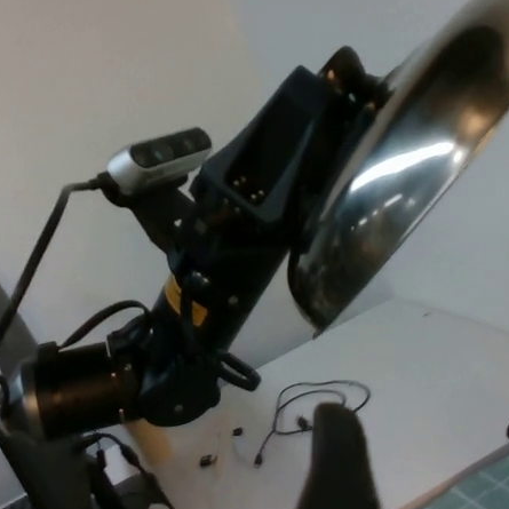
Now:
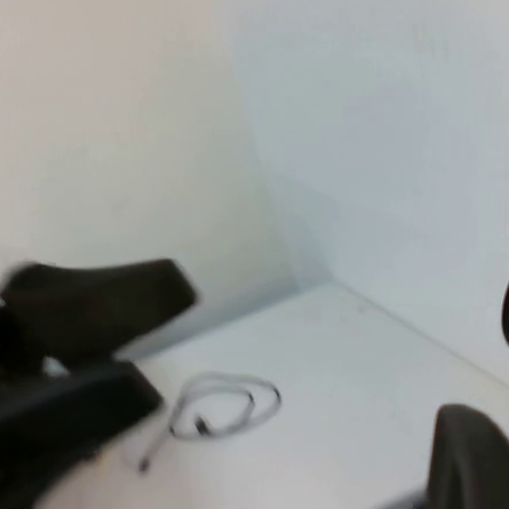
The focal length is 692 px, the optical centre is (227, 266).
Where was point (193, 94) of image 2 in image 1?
hidden
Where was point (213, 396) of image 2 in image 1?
[307, 401]
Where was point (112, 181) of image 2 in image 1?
hidden
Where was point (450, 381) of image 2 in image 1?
out of view
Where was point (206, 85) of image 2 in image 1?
hidden
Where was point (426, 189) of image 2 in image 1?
[475, 188]
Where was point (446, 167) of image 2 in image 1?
[491, 165]
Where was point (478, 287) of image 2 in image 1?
out of view
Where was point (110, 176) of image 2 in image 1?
hidden
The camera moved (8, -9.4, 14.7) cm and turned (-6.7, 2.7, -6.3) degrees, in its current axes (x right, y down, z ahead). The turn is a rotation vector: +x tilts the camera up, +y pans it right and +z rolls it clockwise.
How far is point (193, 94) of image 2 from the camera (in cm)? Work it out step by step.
Match in image 1: hidden, so can't triangulate
Depth by eye ≈ 110.0 cm
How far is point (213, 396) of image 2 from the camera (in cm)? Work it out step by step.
Match in image 1: (307, 401)
Lens distortion: small
With the camera's turn undone = (307, 401) rotated by (6.7, -2.7, 6.3) degrees = (263, 324)
Shift in y = 324 - 396 = -72 px
Pixels from centre = 324 - 266 = 58 px
Depth = (focal length · move down - pixels from centre · move ahead) / shift = (692 · (-9.4) - 58 · 14.7) / (-72) = (-6504.8 - 852.6) / (-72) = -7357.4 / (-72) = 102.2 cm
